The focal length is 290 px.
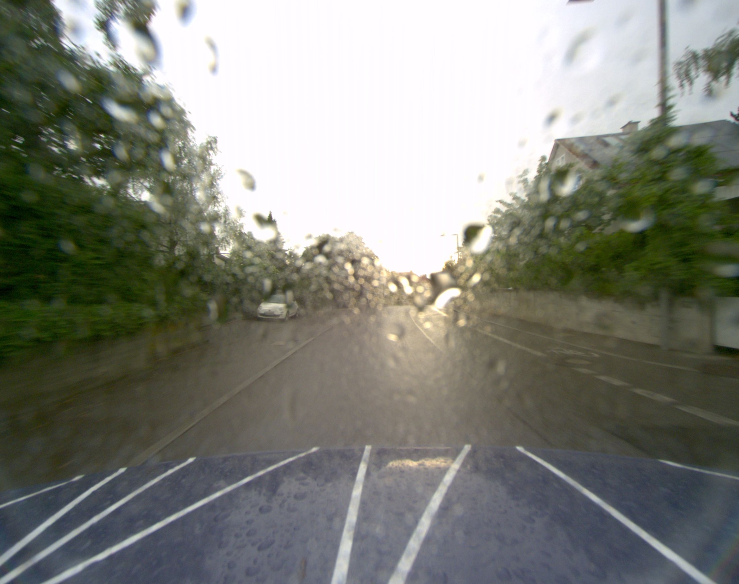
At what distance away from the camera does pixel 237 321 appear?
14504mm

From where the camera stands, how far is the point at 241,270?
1814 cm

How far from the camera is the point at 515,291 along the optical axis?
14775 mm

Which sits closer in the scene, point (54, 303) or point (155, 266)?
point (54, 303)

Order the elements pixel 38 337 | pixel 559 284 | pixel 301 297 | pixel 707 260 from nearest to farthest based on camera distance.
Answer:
pixel 38 337 < pixel 707 260 < pixel 559 284 < pixel 301 297

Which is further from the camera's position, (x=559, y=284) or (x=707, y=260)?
(x=559, y=284)

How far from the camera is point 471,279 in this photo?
69.7 feet

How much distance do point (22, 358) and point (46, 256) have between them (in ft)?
6.22

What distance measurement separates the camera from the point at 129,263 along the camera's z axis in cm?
627

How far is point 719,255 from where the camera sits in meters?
5.91

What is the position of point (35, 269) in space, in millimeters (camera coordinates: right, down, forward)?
(-5277, -349, 4647)

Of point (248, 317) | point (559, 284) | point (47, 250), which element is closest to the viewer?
point (47, 250)

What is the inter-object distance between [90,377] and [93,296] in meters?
1.54

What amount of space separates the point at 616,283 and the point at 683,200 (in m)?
3.83

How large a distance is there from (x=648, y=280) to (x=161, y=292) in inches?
477

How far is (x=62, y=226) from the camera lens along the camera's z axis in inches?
196

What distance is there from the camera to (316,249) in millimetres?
46402

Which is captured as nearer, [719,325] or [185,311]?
[719,325]

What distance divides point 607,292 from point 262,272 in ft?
55.8

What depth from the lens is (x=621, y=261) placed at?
9473mm

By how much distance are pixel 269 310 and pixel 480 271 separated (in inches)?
580

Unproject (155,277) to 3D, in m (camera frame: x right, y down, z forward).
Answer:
(-5.68, -0.39, 7.80)

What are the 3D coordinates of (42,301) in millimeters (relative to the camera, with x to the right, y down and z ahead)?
(-5356, 158, 4809)
